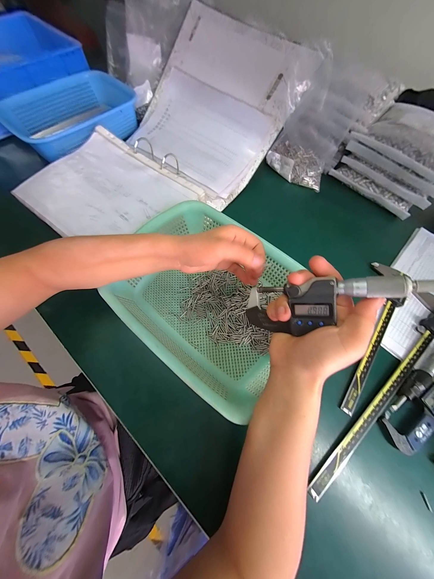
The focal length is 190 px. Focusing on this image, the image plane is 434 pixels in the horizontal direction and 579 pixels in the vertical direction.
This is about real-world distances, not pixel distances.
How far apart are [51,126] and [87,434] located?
0.69 m

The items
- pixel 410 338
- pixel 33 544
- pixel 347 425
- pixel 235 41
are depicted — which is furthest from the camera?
pixel 235 41

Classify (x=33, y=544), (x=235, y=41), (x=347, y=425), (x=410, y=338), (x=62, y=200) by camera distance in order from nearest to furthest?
(x=33, y=544) → (x=347, y=425) → (x=410, y=338) → (x=62, y=200) → (x=235, y=41)

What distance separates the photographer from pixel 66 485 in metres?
0.18

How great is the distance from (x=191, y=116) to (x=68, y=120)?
325 millimetres

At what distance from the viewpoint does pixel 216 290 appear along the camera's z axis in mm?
335

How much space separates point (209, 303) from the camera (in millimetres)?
329

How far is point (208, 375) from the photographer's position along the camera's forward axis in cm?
26.6

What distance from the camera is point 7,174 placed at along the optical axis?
1.595 ft

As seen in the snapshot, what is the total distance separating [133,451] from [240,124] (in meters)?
0.70

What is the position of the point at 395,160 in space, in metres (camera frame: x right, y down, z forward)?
(0.346, -0.250, 0.361)

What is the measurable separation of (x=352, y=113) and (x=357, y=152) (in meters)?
0.08

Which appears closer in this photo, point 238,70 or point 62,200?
point 62,200

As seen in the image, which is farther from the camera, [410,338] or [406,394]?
[410,338]

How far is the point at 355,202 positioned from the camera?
0.44 metres

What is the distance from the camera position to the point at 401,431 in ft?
0.84

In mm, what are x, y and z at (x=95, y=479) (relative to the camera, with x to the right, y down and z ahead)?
(-128, 200, 195)

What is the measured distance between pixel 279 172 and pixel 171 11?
44.5 cm

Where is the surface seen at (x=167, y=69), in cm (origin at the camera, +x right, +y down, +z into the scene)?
(-12.1, -53.8, 45.6)

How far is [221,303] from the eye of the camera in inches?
12.89

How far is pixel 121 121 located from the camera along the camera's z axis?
45.8 cm

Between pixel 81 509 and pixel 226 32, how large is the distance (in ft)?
2.71

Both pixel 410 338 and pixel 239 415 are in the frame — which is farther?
pixel 410 338
